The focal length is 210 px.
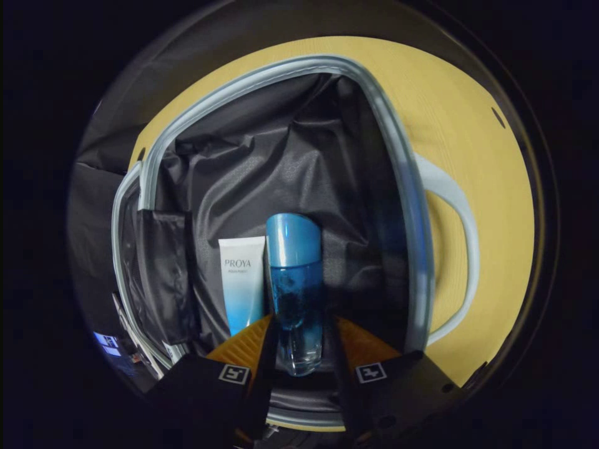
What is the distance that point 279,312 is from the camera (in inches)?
4.76

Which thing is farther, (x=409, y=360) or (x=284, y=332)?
(x=284, y=332)

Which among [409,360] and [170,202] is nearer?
[409,360]

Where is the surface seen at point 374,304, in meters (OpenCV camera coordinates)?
(0.056, 0.065, 0.133)

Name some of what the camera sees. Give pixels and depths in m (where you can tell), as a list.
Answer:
- blue bottle [294,274]: 0.123 m
- white-and-blue tube [242,280]
- open suitcase [402,187]

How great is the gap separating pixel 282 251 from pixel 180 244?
153 millimetres

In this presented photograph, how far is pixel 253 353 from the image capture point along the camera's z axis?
78 millimetres

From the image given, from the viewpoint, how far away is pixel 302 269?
0.408 feet

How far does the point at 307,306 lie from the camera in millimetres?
120

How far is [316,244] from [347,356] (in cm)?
8.1

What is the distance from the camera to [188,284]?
0.20 m

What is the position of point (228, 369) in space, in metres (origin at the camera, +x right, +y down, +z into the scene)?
(-0.029, 0.065, 0.058)

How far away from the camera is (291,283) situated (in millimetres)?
123

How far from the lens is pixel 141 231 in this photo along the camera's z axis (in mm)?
179

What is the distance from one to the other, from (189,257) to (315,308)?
16.6 cm

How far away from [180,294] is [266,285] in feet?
0.41

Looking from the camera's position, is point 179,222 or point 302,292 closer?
point 302,292

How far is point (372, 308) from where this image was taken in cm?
13.3
